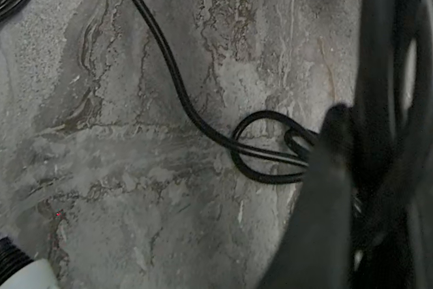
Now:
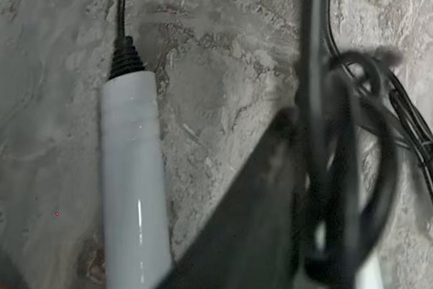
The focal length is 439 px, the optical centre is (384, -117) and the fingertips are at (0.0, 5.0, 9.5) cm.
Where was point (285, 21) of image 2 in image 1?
[168, 125]
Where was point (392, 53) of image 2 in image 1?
[281, 96]
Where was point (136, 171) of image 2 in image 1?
out of view
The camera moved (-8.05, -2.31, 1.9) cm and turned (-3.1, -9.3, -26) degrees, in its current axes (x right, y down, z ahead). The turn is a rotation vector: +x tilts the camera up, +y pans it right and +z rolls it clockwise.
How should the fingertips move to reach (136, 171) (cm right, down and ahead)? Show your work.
In image 1: out of view, so can't triangulate
Depth by eye ≈ 27.4 cm
Right of the camera ≈ -15.4 cm
Down from the camera ≈ 16.9 cm
Offset = (right, down, depth) − fingertips = (-15.4, 16.9, 27.4) − (0.0, 5.0, 9.5) = (-15.4, 11.9, 17.9) cm
Between the fingers? no
